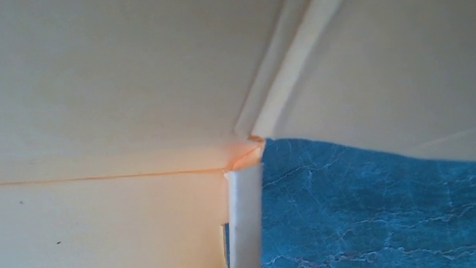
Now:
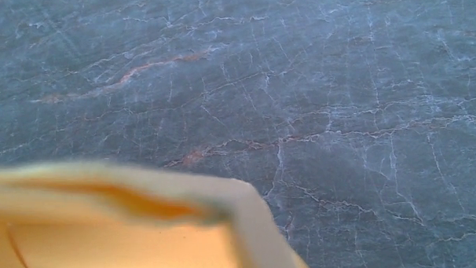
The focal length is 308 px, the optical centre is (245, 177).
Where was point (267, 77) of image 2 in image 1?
[310, 172]
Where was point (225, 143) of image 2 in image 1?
[273, 260]
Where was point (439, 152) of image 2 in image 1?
out of view
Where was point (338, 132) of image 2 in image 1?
[401, 249]
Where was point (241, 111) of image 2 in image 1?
[286, 218]
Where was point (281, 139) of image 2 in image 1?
[333, 257]
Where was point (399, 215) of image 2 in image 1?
out of view
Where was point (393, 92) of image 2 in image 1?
[471, 188]
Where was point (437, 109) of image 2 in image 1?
out of view
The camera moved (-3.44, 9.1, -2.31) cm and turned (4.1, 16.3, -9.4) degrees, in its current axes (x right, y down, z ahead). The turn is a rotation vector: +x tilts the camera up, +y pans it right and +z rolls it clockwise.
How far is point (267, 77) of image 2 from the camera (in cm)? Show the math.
Same point in image 1: (310, 172)
Lens distortion: small
Corrected for the turn = (310, 172) rotated by (-4.1, -16.3, 9.4) degrees = (220, 197)
Disparity in y = 197 − 77 = 120 px
Pixels from centre = 197 − 177 = 20 px
Depth = (focal length × move down − pixels from centre × move ahead) ÷ disparity = (308 × 9.1 − 20 × (-2.31)) ÷ 120 = (2802.8 − (-46.2)) ÷ 120 = 2849 ÷ 120 = 23.7 cm
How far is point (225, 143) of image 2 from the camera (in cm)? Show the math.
Same point in image 1: (273, 260)
Lens distortion: small
Corrected for the turn = (273, 260) rotated by (-4.1, -16.3, 9.4) degrees = (168, 283)
Disparity in y = 283 − 143 = 140 px
Pixels from centre = 283 − 177 = 106 px
Depth = (focal length × move down − pixels from centre × move ahead) ÷ disparity = (308 × 9.1 − 106 × (-2.31)) ÷ 140 = (2802.8 − (-244.86)) ÷ 140 = 3047.66 ÷ 140 = 21.8 cm
